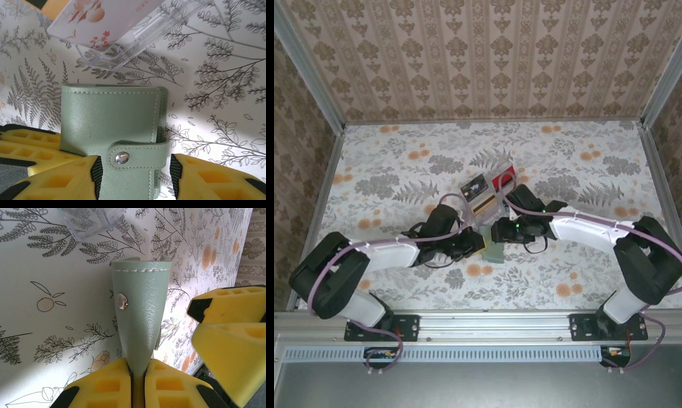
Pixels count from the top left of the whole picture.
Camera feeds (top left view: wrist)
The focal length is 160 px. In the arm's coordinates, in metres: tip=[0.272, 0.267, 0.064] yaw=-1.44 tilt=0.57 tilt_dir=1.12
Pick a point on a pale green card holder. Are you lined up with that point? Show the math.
Pale green card holder: pixel (109, 118)
Going straight down, the gripper lands at: (155, 142)
Gap right in the image ≈ -0.026 m
Gap up in the image ≈ 0.021 m
Image right, in the arm's axes = (cos(yaw), sin(yaw)) = (cos(-1.44), sin(-1.44)) = (0.130, -0.991)
Image up, in the arm's axes = (-sin(yaw), cos(yaw)) = (0.991, 0.130)
Move = gap right × image right + gap up × image up = -0.026 × (0.130, -0.991) + 0.021 × (0.991, 0.130) = (0.017, 0.028) m
New position = tip + move = (0.272, 0.267) + (0.017, 0.028) = (0.289, 0.295) m
Distance to move = √(0.017² + 0.028²) = 0.033 m
Lined up (within 0.02 m)? 0.033 ≥ 0.02, so no
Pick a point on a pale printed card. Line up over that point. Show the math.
Pale printed card: pixel (104, 18)
Going straight down, the gripper lands at: (155, 142)
Gap right in the image ≈ -0.033 m
Gap up in the image ≈ 0.088 m
Image right, in the arm's axes = (cos(yaw), sin(yaw)) = (cos(-1.44), sin(-1.44)) = (0.130, -0.991)
Image up, in the arm's axes = (-sin(yaw), cos(yaw)) = (0.991, 0.130)
Move = gap right × image right + gap up × image up = -0.033 × (0.130, -0.991) + 0.088 × (0.991, 0.130) = (0.083, 0.044) m
New position = tip + move = (0.272, 0.267) + (0.083, 0.044) = (0.355, 0.311) m
Distance to move = √(0.083² + 0.044²) = 0.094 m
Lined up before the move (within 0.02 m)? 0.094 ≥ 0.02, so no
